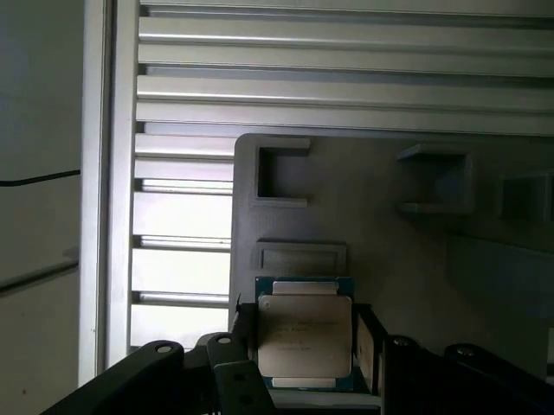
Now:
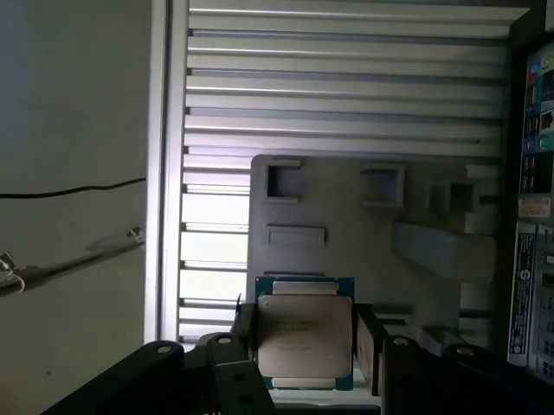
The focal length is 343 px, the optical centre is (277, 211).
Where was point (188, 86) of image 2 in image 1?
[141, 34]
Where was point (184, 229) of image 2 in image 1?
[139, 244]
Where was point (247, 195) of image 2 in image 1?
[229, 195]
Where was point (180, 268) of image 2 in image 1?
[132, 300]
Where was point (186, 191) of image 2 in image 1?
[141, 188]
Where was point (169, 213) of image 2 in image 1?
[115, 221]
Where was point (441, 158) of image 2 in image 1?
[519, 140]
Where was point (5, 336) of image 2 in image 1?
out of view
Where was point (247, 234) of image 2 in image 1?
[229, 252]
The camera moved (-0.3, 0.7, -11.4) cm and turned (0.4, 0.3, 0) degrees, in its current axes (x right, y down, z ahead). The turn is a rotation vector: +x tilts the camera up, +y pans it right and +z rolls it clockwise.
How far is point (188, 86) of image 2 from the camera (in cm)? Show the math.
Match in image 1: (141, 34)
Lens distortion: small
With the camera's turn undone = (141, 34) rotated by (-0.4, -0.3, 0) degrees = (139, 37)
Parallax in x = 139 − 188 = -49 px
Pixels from centre = 139 − 277 = -138 px
Depth = (focal length × move right − pixels from centre × move ahead) ÷ parallax = (343 × (-0.3) − (-138) × (-11.4)) ÷ (-49) = (-102.9 − 1573.2) ÷ (-49) = -1676.1 ÷ (-49) = 34.2 cm
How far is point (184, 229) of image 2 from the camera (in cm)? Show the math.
Match in image 1: (139, 244)
Lens distortion: small
With the camera's turn undone = (139, 244) rotated by (-0.4, -0.3, 0) degrees = (137, 246)
Parallax in x = 137 − 184 = -47 px
Pixels from centre = 137 − 277 = -140 px
Depth = (focal length × move right − pixels from centre × move ahead) ÷ parallax = (343 × (-0.3) − (-140) × (-11.4)) ÷ (-47) = (-102.9 − 1596) ÷ (-47) = -1698.9 ÷ (-47) = 36.1 cm
